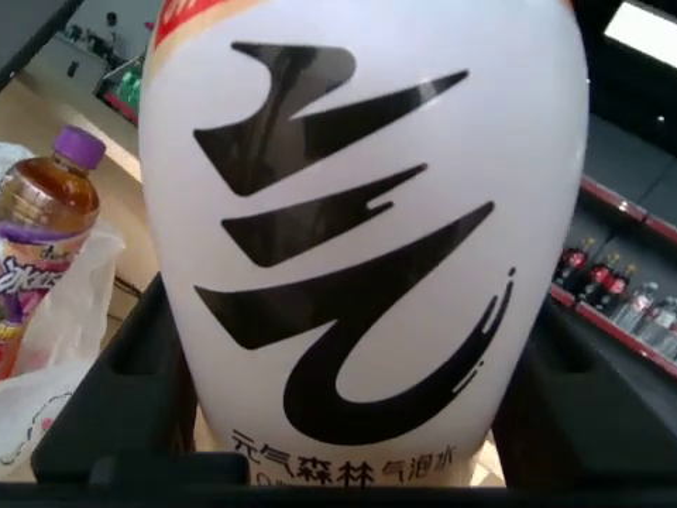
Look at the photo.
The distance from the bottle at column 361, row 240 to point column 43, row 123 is 0.693 meters.
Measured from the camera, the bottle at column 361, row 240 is 0.059 meters away.
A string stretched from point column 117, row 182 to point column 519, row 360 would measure 0.652 meters.
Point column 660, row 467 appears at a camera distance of 0.066 meters.
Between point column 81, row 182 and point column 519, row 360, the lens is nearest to point column 519, row 360.
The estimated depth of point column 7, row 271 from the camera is 0.285 meters.
